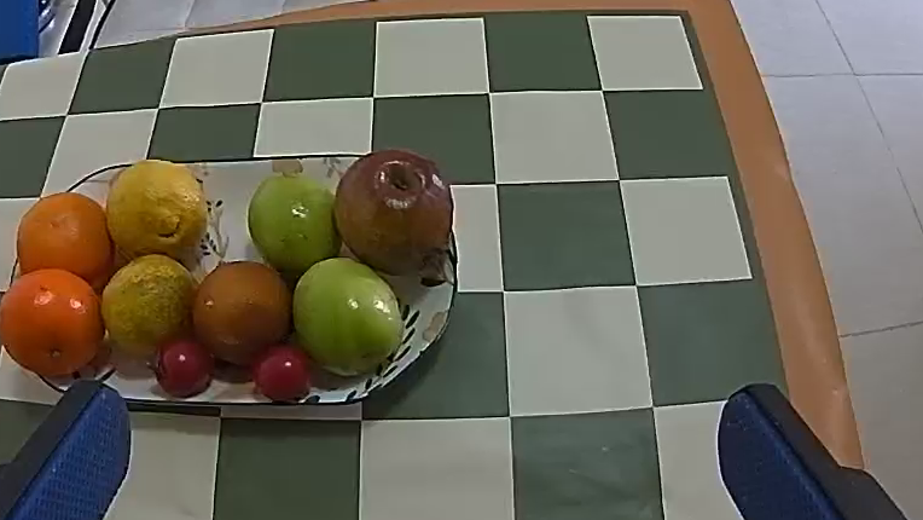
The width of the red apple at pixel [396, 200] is 6 centimetres.
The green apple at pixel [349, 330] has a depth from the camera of 36 centimetres.
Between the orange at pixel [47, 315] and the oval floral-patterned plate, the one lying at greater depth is the oval floral-patterned plate.
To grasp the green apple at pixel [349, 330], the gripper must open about 5 centimetres.
